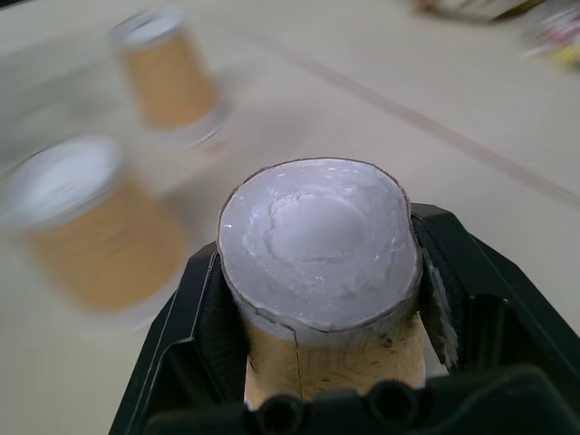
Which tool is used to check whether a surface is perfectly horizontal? A spirit level.
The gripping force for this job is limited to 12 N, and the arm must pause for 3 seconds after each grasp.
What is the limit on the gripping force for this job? The gripping force is limited to 12 N.
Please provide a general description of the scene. A black gripper holds a cylindrical object with a tan side and a glossy white top above a pale surface. Two similar tan and white objects stand blurred on the left. Other indistinct items are partly visible in the upper right corner.
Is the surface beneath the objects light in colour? Yes, it is pale.
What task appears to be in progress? Picking up or placing a cylindrical object.
Which one is farther, camera-wise: the gripped cup at (319,263) or the spot at (44,249)? spot at (44,249)
